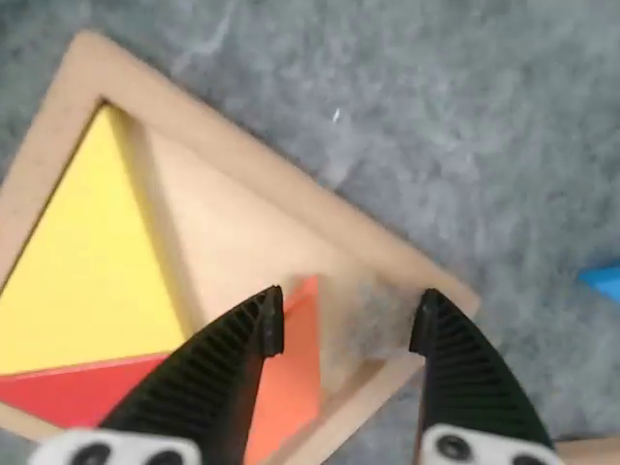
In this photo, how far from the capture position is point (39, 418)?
146 mm

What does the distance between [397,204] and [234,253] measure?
0.172ft

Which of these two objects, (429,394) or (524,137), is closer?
(429,394)

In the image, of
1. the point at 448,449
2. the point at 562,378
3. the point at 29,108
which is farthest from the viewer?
the point at 562,378

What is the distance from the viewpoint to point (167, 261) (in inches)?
5.31

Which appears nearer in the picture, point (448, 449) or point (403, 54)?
point (448, 449)

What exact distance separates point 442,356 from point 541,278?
6.7 centimetres

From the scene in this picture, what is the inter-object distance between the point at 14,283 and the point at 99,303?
0.025 m

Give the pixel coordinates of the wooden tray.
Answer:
(253, 170)

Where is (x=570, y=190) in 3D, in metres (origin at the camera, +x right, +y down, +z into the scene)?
(0.080, -0.011, 0.134)

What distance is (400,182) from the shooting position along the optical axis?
0.435ft

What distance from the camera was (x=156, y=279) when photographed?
131 millimetres

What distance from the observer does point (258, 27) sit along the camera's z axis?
11.4 centimetres

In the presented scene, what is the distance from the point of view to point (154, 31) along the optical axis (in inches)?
4.33

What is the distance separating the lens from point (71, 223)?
0.405 ft

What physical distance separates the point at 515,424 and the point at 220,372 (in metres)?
0.059

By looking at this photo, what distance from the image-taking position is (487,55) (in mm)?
124

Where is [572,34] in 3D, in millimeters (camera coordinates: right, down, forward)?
(73, -53, 121)
